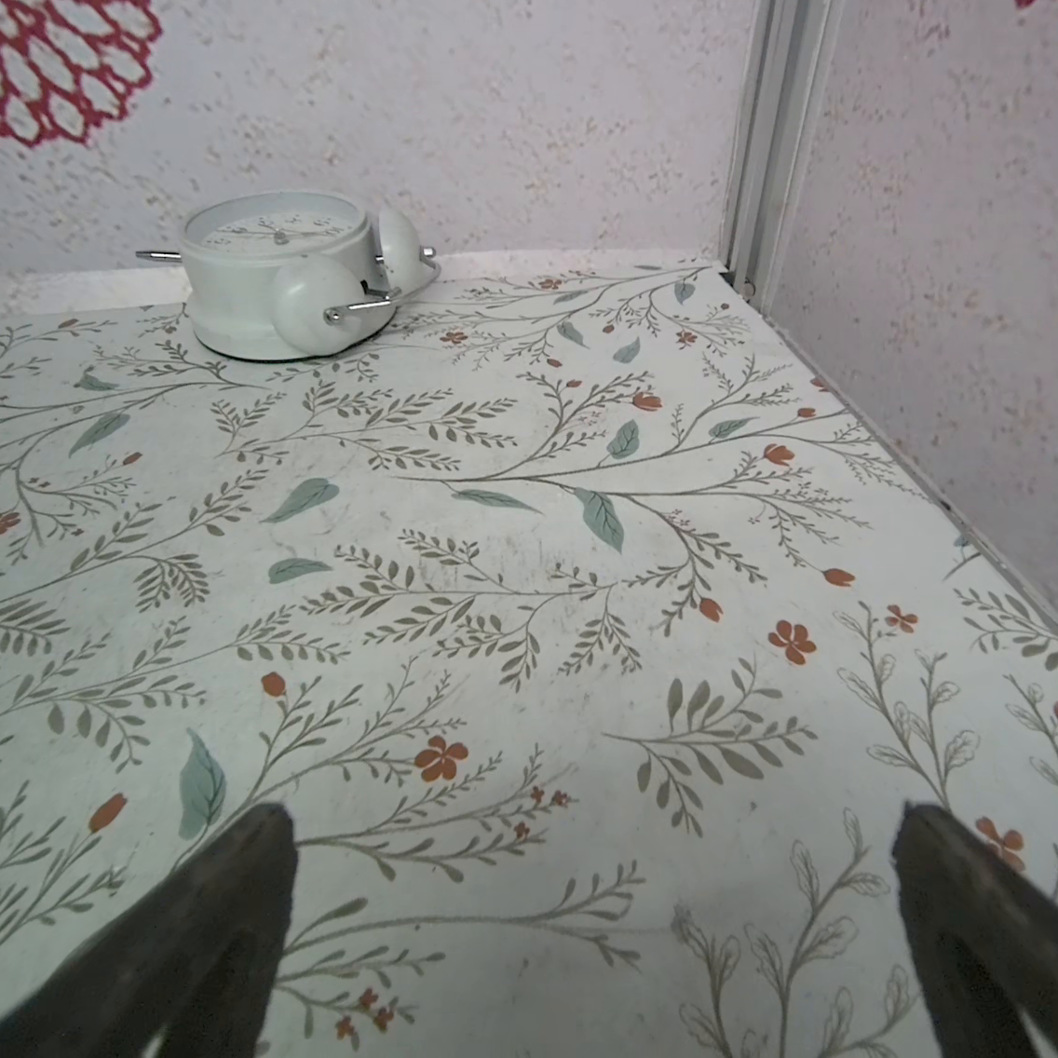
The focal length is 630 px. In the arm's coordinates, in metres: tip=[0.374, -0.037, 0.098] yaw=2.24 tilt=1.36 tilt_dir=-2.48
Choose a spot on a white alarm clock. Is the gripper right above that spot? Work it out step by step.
White alarm clock: at (281, 268)
Where the gripper would land: (594, 1021)
Offset right in the image ≈ -0.169 m
Offset up in the image ≈ 0.281 m
Image right, in the arm's axes = (cos(yaw), sin(yaw)) = (cos(2.24), sin(2.24)) = (-0.620, 0.784)
Image up, in the arm's axes = (-sin(yaw), cos(yaw)) = (-0.784, -0.620)
Move = offset right * image right + offset up * image up = -0.169 * (-0.620, 0.784) + 0.281 * (-0.784, -0.620) = (-0.116, -0.307) m
New position = tip + move = (0.374, -0.037) + (-0.116, -0.307) = (0.258, -0.344) m
Distance to move = sqrt((-0.116)^2 + (-0.307)^2) = 0.328 m
Lined up (within 0.02 m)? 0.328 >= 0.02, so no
